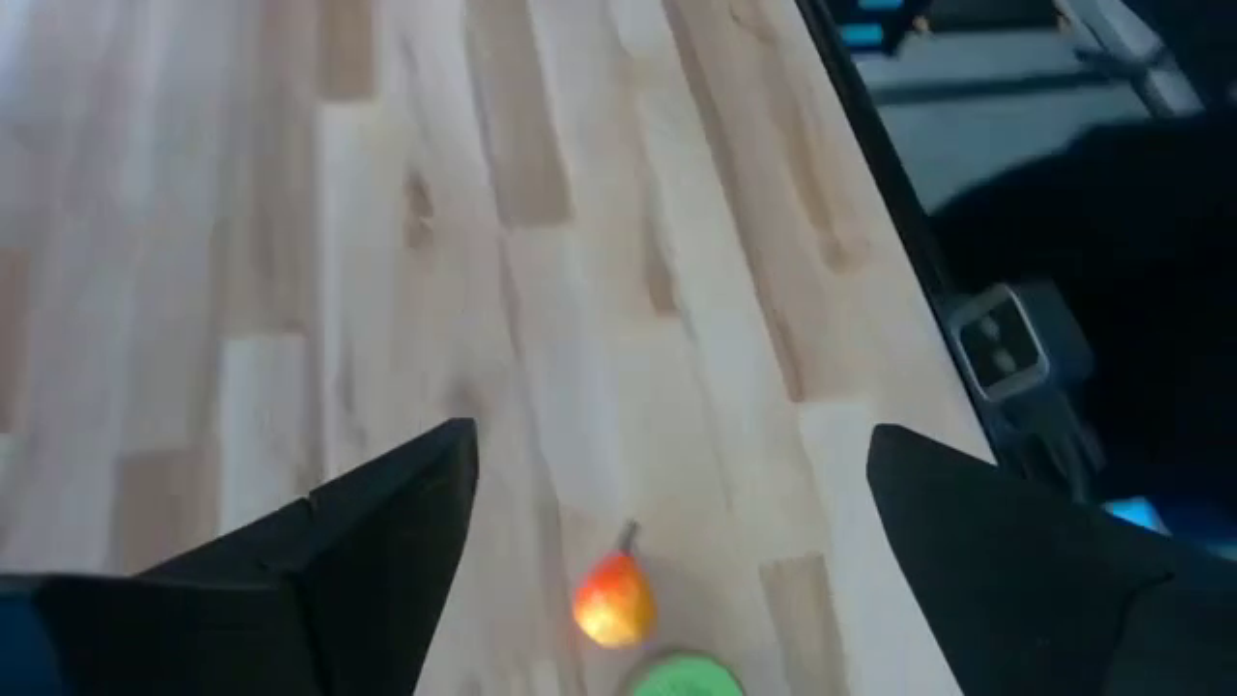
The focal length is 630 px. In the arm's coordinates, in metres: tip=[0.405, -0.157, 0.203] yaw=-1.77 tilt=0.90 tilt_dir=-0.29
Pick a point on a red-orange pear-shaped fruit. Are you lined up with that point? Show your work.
Red-orange pear-shaped fruit: at (613, 600)
Spot straight below the gripper: (609, 611)
Offset right in the picture ≈ 0.001 m
Offset up in the picture ≈ 0.004 m
Picture right, in the arm's axes = (cos(yaw), sin(yaw)) = (cos(-1.77), sin(-1.77)) = (-0.198, -0.980)
Picture up, in the arm's axes = (-sin(yaw), cos(yaw)) = (0.980, -0.198)
Move = offset right × picture right + offset up × picture up = 0.001 × (-0.198, -0.980) + 0.004 × (0.980, -0.198) = (0.004, -0.002) m
Target = tip + move = (0.405, -0.157) + (0.004, -0.002) = (0.409, -0.159) m
Length of the move = √(0.004² + (-0.002)²) = 0.004 m
Lined up (within 0.02 m)? 0.004 < 0.02, so yes
